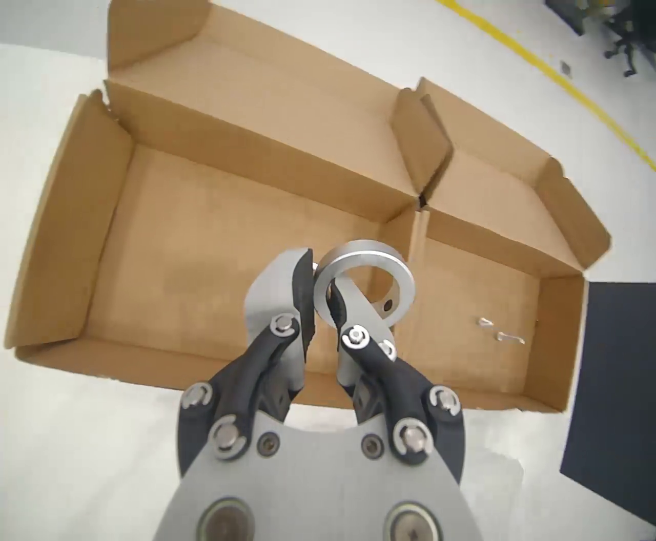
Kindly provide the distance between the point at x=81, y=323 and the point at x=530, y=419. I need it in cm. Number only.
65.7
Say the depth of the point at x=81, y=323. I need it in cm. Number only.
21.9
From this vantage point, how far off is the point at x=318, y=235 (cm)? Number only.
29.6
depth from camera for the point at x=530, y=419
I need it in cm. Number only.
40.2
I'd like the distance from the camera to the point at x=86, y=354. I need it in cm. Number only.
19.9
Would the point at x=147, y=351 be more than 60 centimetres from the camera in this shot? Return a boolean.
false
